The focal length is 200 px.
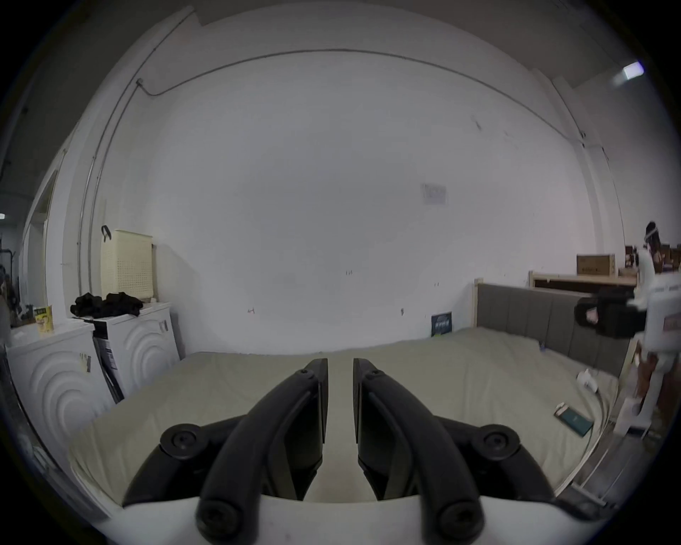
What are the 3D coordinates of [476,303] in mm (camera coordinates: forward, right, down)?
(1249, 986, 222)

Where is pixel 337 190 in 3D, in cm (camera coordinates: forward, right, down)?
(122.6, -2.4, -53.3)

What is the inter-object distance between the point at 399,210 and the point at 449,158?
67.7 centimetres

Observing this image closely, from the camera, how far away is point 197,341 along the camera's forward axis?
3.834 ft

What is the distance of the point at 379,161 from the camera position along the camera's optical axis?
1.237 m

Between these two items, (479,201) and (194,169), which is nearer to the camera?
(194,169)

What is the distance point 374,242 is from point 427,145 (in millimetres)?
909

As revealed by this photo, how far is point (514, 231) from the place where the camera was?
1.343 metres

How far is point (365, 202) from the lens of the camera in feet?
4.074

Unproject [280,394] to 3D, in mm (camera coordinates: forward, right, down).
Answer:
(65, -23, 45)

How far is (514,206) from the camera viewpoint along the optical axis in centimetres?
133.5

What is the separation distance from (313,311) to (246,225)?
0.703m

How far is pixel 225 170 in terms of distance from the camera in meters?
1.161

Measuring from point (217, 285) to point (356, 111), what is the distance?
160.7 centimetres

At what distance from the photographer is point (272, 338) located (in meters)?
1.210

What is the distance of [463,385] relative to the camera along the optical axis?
2.033ft

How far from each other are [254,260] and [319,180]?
0.661 meters

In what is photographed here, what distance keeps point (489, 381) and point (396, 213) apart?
1090 mm

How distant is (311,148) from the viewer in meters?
1.202
